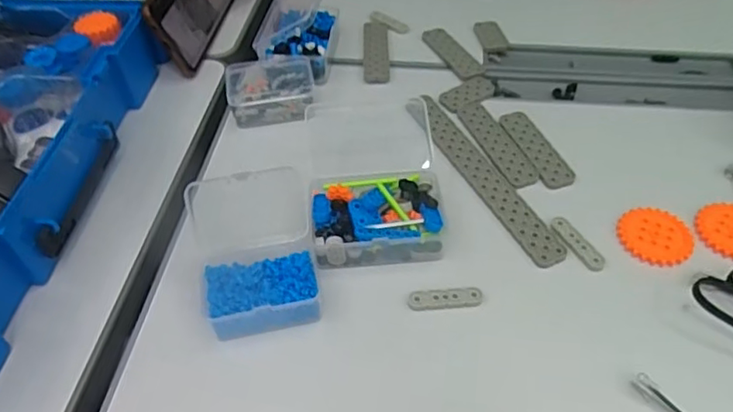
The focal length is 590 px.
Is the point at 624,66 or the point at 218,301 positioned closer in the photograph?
the point at 218,301

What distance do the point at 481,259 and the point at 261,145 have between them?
0.679ft

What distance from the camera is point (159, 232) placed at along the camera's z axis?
439 mm

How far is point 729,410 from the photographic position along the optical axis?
1.116 feet

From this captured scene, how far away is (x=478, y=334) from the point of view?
0.383 metres

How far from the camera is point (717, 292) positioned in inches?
15.21

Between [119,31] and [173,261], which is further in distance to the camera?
[119,31]

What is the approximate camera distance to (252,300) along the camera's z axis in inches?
14.74

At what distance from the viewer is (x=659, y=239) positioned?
0.416m

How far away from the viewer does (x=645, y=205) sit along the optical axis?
0.441 metres

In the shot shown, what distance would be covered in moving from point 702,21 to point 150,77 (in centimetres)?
60.6

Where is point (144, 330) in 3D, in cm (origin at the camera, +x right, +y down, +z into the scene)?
(-14.5, 8.1, 38.8)

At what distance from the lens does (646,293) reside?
15.46 inches

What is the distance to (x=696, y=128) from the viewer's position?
0.499 metres

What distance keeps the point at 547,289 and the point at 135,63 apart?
1.293 feet

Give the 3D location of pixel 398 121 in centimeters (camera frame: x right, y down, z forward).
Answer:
(2.8, -7.3, 51.3)

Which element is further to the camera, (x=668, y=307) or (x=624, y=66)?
(x=624, y=66)

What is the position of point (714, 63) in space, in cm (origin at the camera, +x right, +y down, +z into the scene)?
(33.0, -13.6, 56.3)

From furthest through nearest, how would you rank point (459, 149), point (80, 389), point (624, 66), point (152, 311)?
point (624, 66), point (459, 149), point (152, 311), point (80, 389)

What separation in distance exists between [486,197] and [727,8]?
0.438 metres

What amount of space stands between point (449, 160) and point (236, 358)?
22.3 centimetres

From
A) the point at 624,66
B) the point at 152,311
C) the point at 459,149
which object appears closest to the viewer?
the point at 152,311

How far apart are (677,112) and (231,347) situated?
16.50 inches
